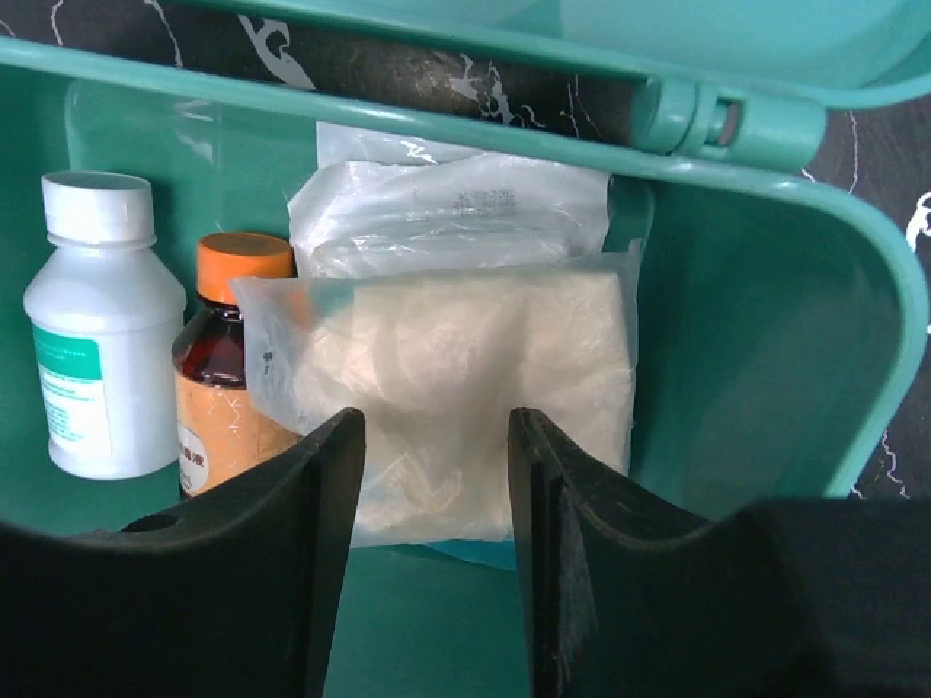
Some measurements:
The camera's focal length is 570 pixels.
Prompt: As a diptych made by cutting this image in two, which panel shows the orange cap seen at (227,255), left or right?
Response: left

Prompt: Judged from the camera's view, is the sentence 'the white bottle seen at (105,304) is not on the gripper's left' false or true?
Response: false

